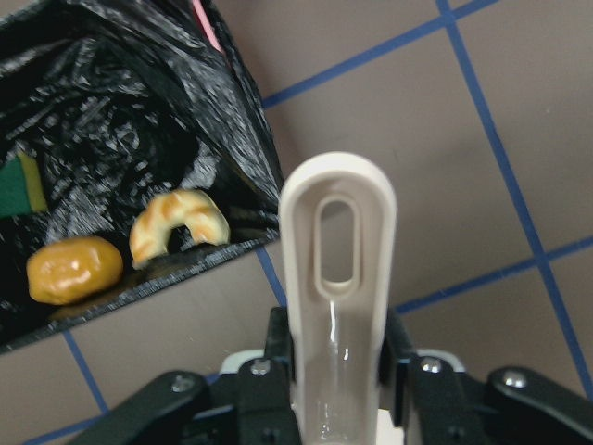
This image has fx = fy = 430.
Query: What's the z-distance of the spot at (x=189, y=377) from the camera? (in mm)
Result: 105 mm.
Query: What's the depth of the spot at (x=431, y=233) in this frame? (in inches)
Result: 16.0 in.
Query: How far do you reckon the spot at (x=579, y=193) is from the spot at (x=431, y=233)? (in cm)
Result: 13.4 cm.
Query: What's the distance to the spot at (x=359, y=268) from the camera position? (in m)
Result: 0.135 m.
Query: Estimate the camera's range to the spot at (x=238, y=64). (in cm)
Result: 33.0 cm.
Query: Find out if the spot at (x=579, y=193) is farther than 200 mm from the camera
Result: Yes.
